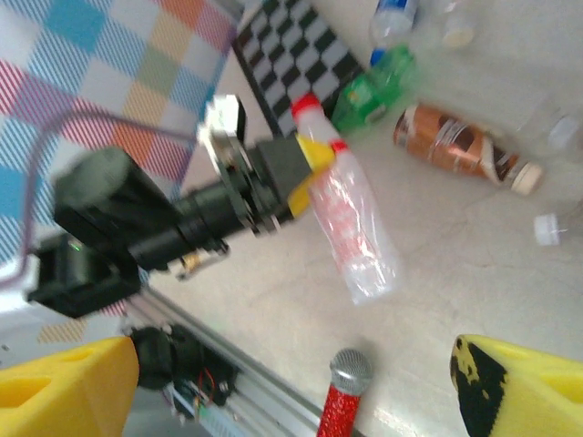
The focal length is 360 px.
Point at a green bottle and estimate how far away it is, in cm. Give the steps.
Pixel: (368, 91)
Edges: (360, 74), (390, 110)
Size in pixels = √((390 - 360)² + (110 - 74)²) = 47 px
Physical size ≈ 6.6 cm
Depth = focal length × physical size / size in pixels = 360 × 6.6 / 47 = 50.6 cm
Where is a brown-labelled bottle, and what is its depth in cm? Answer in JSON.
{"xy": [455, 146], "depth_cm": 39.3}
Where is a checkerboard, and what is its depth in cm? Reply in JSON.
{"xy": [301, 45], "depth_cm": 62.7}
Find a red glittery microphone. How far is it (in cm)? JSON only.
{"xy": [347, 391], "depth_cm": 41.2}
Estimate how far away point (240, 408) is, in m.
0.554
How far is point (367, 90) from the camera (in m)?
0.488
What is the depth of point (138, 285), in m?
0.324
